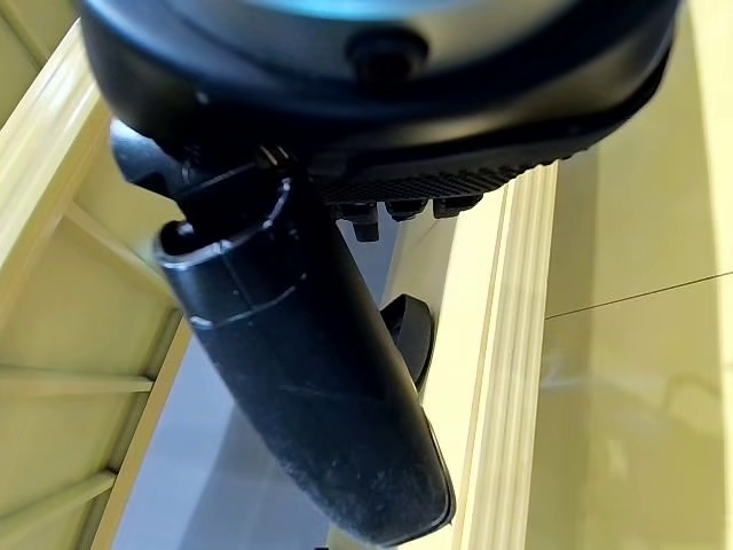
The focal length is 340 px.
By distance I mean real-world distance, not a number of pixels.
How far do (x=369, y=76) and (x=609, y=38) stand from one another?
0.109 feet

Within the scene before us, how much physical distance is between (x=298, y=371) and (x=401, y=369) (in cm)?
2.3

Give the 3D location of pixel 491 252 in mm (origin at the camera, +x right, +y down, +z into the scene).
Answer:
(122, -32, 338)

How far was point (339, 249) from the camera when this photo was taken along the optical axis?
0.201ft

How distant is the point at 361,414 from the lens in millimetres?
66

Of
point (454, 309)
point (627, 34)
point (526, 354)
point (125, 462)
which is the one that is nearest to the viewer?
point (627, 34)

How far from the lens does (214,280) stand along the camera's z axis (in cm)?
5.4

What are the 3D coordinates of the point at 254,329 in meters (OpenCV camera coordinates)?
(-0.019, 0.007, 0.057)

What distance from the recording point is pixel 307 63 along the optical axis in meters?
0.046

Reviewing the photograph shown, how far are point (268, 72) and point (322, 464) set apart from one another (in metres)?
0.068

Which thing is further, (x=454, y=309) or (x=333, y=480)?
(x=454, y=309)

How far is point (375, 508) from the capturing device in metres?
0.075

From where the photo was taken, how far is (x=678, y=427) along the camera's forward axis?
440 millimetres

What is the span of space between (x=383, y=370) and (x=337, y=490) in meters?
0.029

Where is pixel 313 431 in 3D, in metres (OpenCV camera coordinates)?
(-0.010, 0.028, 0.066)

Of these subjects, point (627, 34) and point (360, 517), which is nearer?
point (627, 34)

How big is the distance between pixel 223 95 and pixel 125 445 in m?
0.666

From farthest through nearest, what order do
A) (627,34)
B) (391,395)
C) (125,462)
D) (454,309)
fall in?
(125,462)
(454,309)
(391,395)
(627,34)

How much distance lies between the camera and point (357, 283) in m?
0.065

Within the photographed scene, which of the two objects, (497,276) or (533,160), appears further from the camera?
(497,276)

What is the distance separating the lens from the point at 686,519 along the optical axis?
1.308ft

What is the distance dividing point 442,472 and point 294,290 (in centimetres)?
6.1

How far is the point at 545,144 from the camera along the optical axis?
0.058 meters
